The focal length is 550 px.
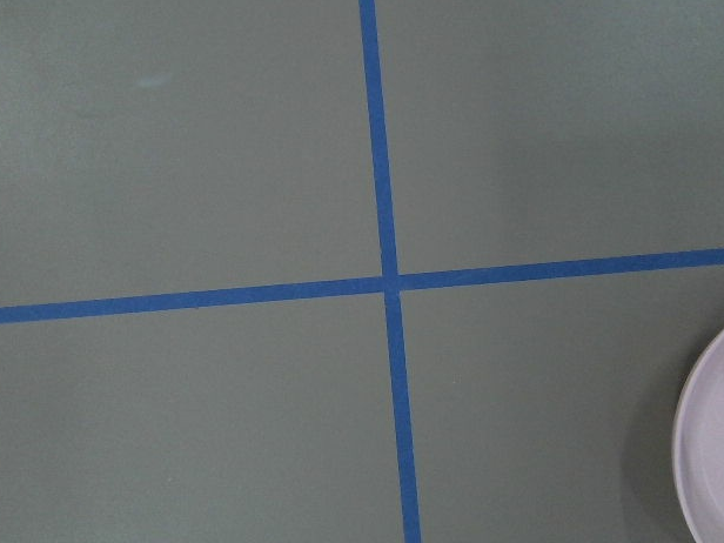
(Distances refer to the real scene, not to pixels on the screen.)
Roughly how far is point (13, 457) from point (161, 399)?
9.9 centimetres

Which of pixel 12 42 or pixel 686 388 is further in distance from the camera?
pixel 12 42

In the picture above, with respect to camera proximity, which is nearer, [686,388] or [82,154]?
[686,388]

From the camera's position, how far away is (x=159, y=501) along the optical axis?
33.5cm

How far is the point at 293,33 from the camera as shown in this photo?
0.351 m

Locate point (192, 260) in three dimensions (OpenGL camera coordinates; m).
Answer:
(-0.107, 0.007, -0.342)

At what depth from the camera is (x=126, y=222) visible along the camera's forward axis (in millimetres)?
344

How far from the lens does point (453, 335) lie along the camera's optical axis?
0.339 meters

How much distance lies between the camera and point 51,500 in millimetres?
335

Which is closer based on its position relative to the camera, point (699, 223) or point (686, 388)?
point (686, 388)

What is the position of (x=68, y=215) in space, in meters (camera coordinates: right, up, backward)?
(-0.186, 0.035, -0.344)

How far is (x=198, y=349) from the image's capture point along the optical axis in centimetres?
33.9

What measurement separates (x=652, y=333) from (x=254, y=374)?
24.8 centimetres

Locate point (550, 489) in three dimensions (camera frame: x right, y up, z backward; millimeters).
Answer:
(115, -133, -333)

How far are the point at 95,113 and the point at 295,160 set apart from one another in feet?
0.433

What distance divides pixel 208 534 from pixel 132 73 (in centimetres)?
29.4

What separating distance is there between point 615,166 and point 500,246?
0.292 feet

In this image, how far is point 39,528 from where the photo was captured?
0.334 meters

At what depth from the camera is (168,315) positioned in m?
0.341

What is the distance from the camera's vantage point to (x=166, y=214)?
0.344 m
